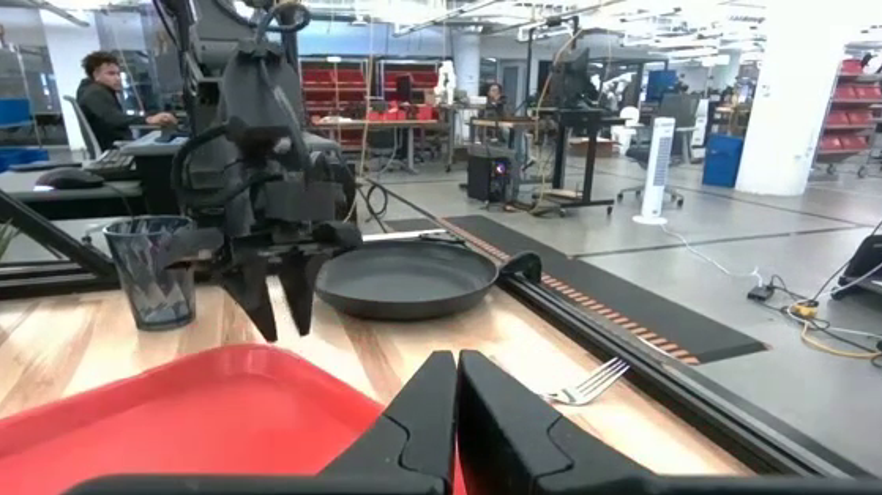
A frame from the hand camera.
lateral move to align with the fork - Right: 136 mm
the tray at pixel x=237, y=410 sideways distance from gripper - Left: 150 mm
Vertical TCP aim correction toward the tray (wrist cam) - Down
